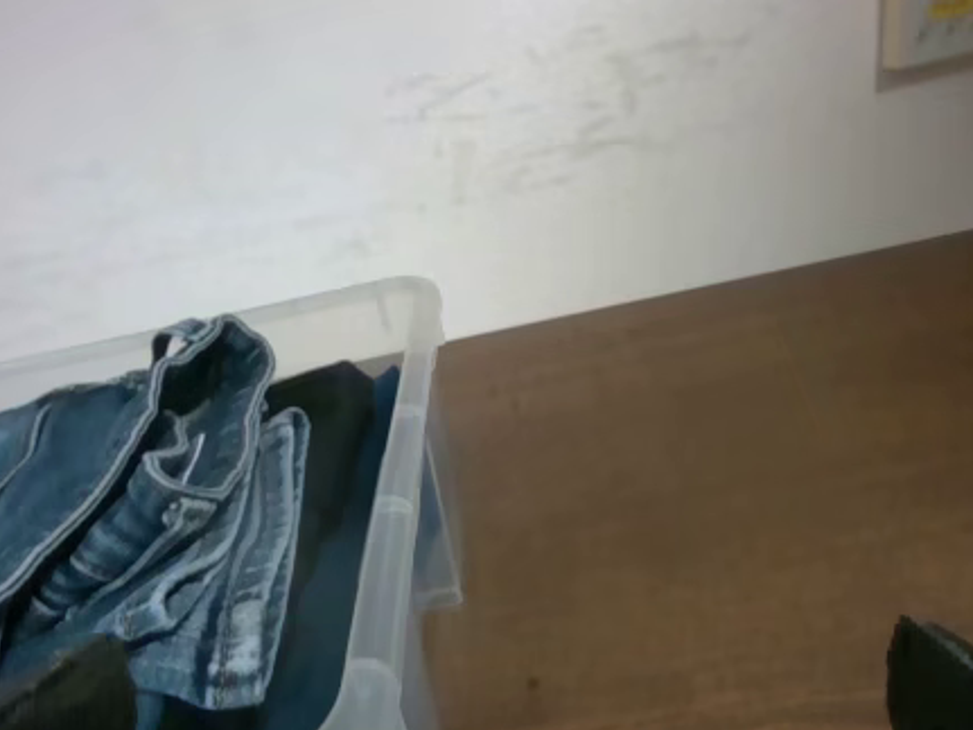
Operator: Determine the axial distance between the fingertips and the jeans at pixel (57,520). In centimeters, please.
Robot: around 12.0 centimeters
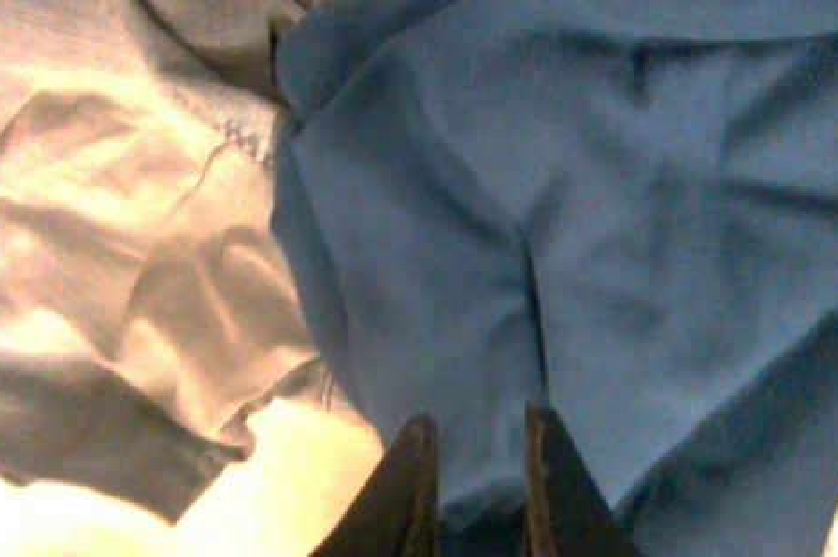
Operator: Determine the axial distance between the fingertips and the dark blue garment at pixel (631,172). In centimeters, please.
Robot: around 10.8 centimeters
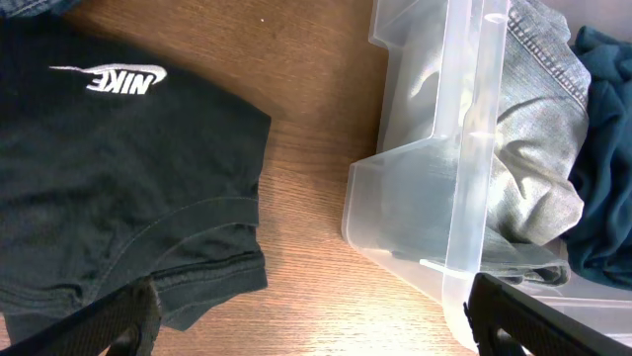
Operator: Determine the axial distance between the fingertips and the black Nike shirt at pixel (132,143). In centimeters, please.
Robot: around 9.5 centimeters
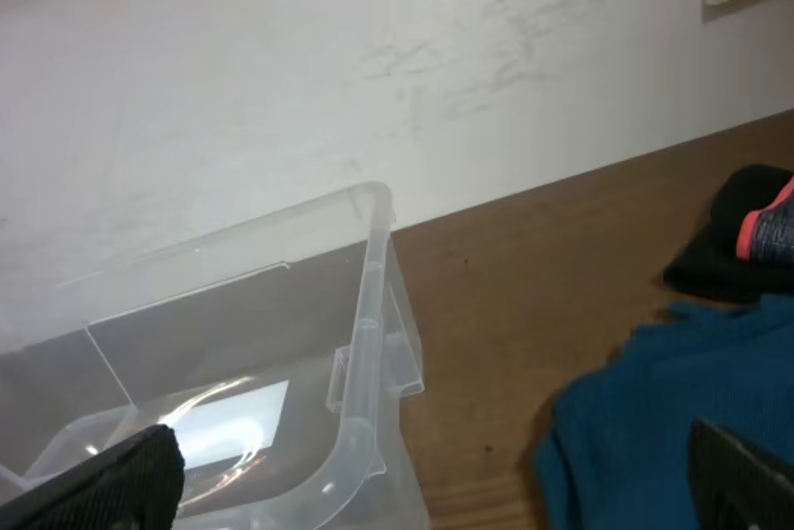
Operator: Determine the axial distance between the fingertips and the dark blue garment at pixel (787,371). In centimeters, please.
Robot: around 11.8 centimeters
